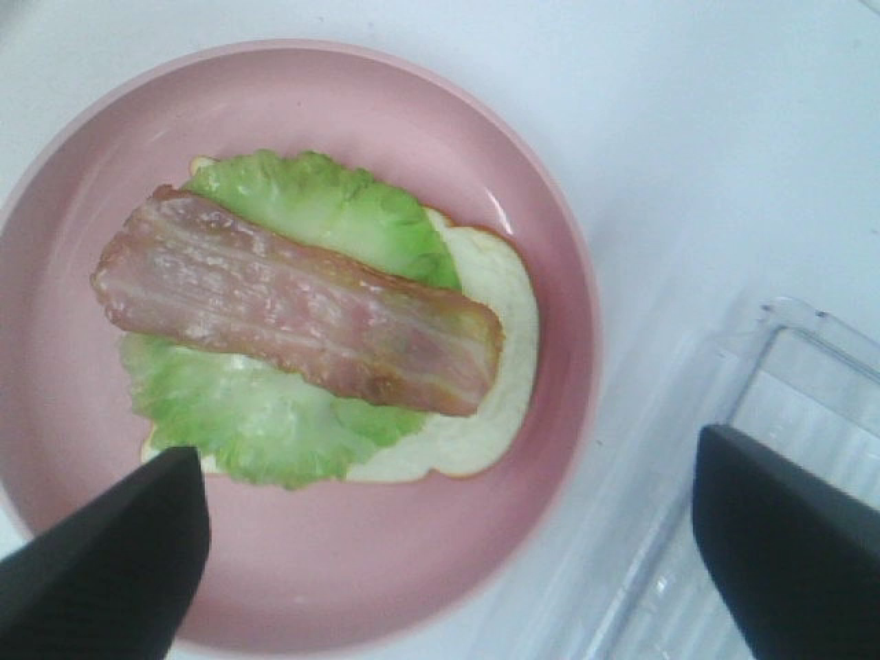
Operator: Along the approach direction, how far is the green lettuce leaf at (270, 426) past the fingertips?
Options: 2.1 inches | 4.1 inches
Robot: 4.1 inches
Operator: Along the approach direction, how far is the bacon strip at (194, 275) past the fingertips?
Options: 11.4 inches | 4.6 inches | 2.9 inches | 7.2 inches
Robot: 4.6 inches
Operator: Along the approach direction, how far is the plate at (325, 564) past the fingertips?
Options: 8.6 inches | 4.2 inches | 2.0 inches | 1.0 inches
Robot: 4.2 inches
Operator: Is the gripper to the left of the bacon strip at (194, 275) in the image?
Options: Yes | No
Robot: No
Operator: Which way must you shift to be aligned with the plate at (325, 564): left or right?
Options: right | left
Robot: left
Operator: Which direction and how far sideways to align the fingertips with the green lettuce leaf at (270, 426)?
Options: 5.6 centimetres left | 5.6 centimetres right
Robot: 5.6 centimetres left
